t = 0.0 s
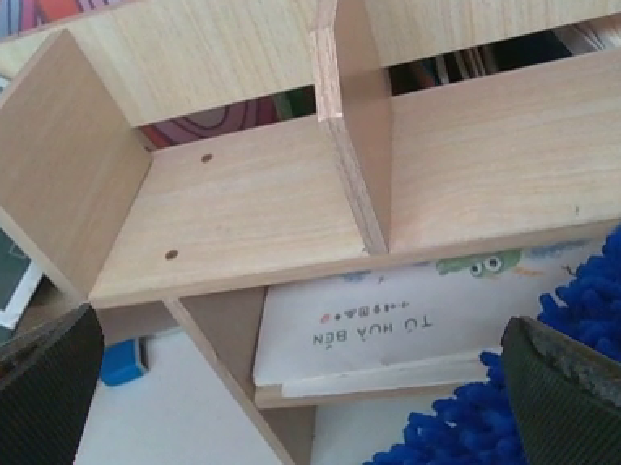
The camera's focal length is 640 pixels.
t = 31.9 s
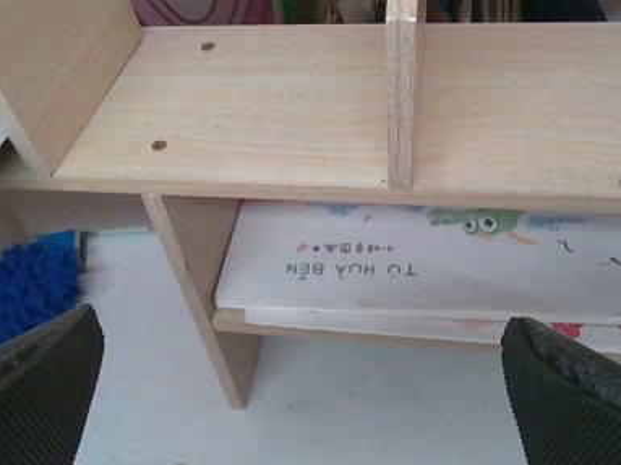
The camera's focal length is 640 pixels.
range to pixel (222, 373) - 46.9 cm.
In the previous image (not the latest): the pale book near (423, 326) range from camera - 42.8 cm.
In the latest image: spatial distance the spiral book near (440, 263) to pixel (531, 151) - 11.9 cm.
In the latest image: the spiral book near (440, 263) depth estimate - 41.1 cm.
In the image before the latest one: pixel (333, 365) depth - 43.2 cm.
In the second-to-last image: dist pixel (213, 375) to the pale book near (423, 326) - 29.0 cm.
